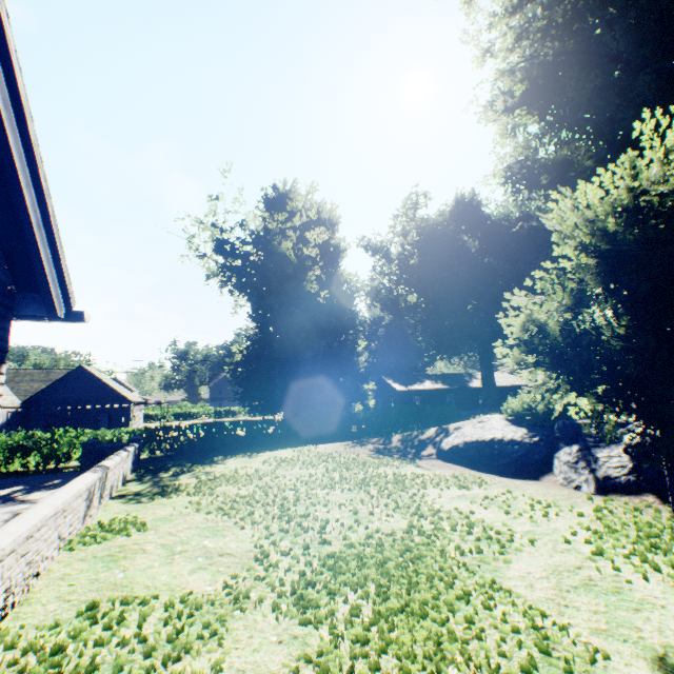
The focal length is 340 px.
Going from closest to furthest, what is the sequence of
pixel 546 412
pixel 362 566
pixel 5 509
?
pixel 362 566
pixel 5 509
pixel 546 412

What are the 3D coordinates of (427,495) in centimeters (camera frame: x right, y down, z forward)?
(201, 353, 752)

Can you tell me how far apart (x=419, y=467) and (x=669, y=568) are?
6542 millimetres

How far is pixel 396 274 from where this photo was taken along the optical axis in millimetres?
44875

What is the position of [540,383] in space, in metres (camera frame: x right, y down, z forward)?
(2.77, 0.64, 4.58)

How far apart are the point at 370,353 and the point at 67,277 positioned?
64.6m

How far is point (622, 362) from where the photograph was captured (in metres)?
4.23

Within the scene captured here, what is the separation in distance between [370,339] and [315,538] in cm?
6048

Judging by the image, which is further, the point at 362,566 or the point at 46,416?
the point at 46,416

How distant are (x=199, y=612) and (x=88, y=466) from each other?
10539 millimetres

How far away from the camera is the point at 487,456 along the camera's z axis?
385 inches

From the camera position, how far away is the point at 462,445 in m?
10.8

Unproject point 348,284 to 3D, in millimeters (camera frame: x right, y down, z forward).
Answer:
(1119, -5274, 34094)

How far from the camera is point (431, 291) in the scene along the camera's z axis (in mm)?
42188

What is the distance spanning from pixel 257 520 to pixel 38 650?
351cm

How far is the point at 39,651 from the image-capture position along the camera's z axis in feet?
10.2

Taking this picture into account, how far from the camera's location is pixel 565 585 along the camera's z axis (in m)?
3.95

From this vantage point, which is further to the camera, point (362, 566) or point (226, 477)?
point (226, 477)

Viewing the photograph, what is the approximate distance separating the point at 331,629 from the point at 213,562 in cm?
225

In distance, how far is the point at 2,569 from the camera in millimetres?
3594

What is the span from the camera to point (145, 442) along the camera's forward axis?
19.7 meters

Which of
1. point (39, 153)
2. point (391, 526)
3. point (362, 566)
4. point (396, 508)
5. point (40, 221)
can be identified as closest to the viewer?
point (39, 153)

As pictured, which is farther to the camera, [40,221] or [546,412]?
[546,412]
